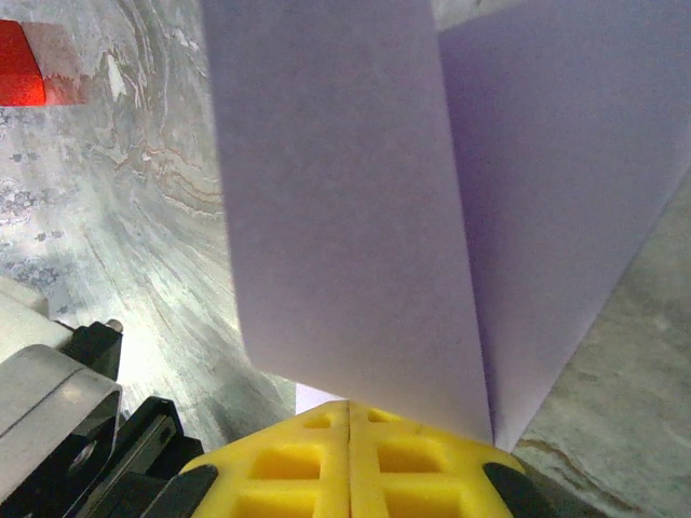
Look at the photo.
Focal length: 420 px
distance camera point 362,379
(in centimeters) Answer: Somewhere near 7.7 cm.
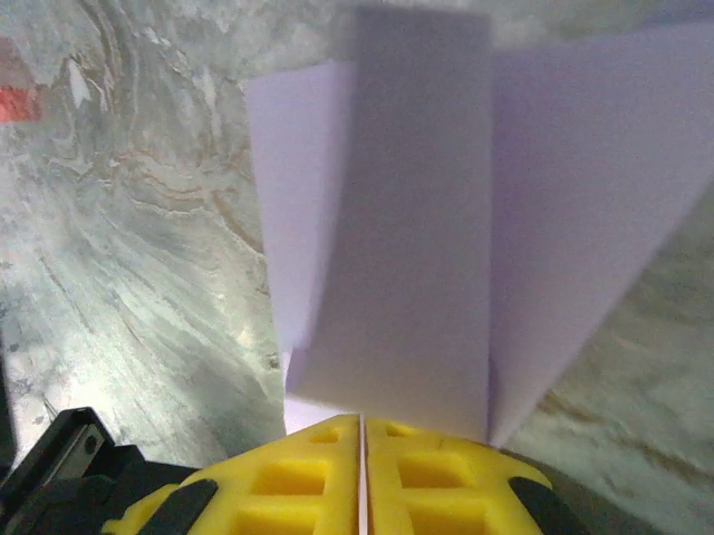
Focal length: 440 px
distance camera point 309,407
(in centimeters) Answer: Somewhere near 11.3 cm.
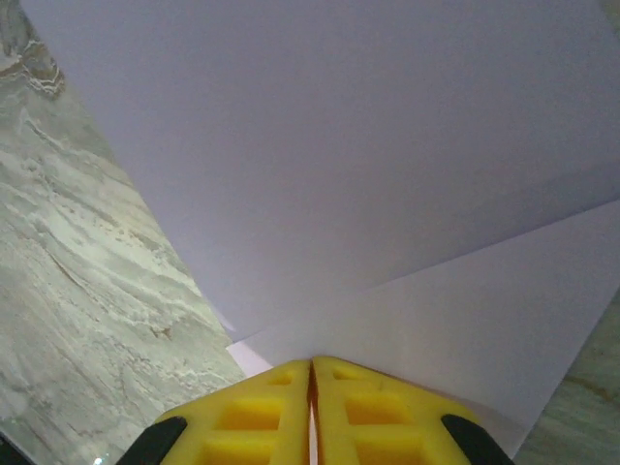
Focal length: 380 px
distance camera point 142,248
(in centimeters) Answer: Somewhere near 12.0 cm.
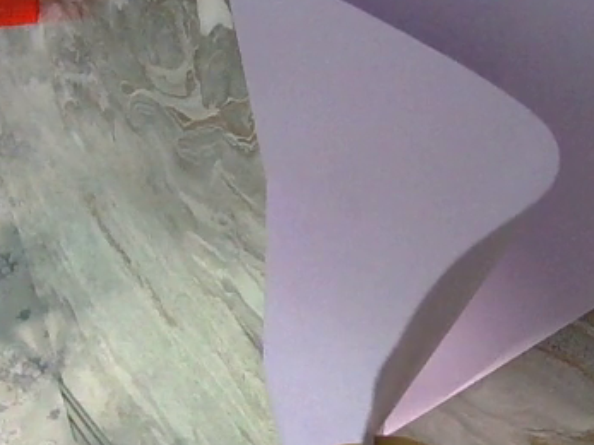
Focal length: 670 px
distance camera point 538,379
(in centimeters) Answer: Somewhere near 12.2 cm.
